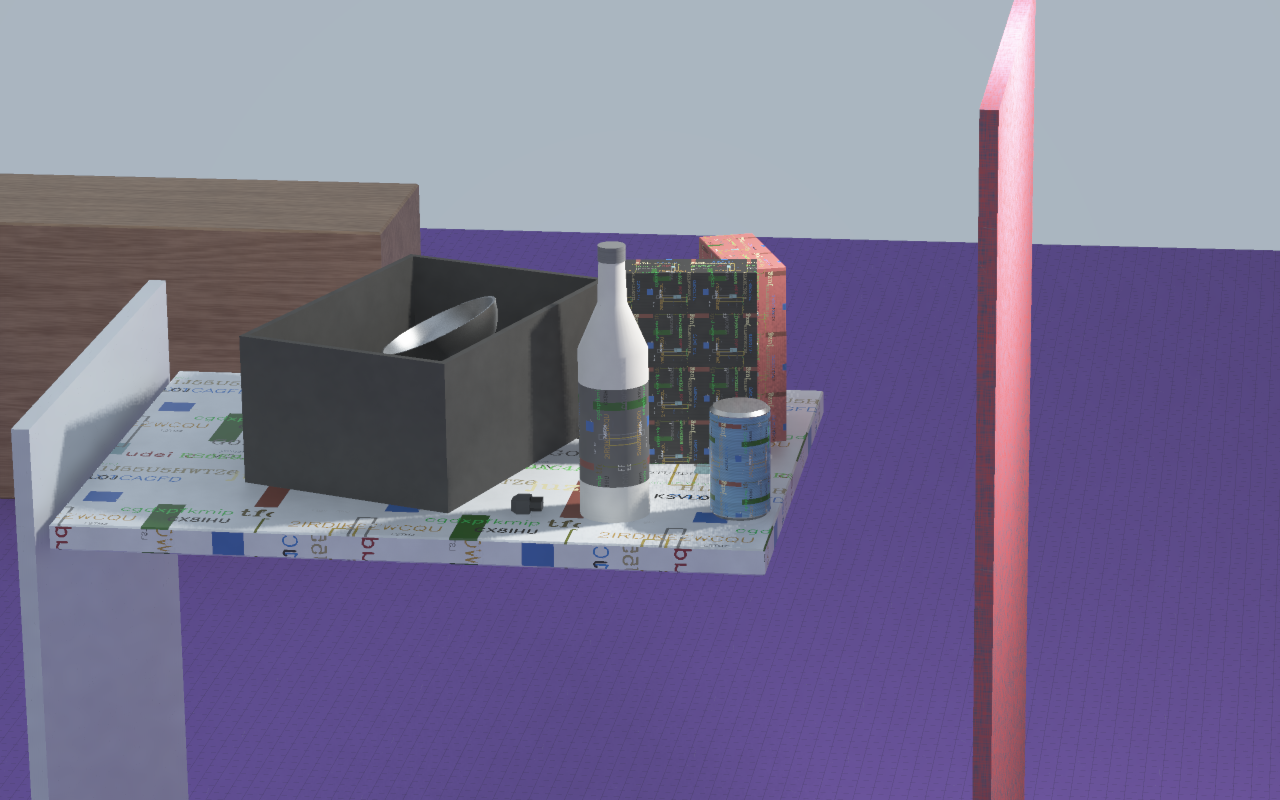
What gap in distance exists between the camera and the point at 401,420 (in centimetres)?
494.4

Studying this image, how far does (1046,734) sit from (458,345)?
2061mm

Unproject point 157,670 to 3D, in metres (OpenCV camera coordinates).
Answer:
(-0.583, 0.327, 5.482)

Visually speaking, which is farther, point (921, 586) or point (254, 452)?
point (921, 586)

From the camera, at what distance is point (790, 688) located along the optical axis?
7105mm

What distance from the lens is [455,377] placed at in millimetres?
4925

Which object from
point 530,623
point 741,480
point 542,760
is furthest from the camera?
point 530,623

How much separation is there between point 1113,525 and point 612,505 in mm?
3065

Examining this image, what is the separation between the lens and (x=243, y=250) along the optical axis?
785.8 cm

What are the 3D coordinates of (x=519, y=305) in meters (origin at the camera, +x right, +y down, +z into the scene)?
(-0.140, -0.110, 5.276)

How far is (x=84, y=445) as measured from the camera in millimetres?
5118

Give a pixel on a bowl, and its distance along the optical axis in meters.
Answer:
(448, 331), 5.224 meters

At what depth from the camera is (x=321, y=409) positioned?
4988mm

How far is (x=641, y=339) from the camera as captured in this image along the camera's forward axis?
16.007 ft

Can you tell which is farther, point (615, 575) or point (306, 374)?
point (615, 575)

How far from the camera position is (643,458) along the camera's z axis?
4907 millimetres

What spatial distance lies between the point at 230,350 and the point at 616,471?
3.104 metres

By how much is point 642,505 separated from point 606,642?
241.2 cm

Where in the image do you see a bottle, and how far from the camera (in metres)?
(613, 402), 4.871 metres
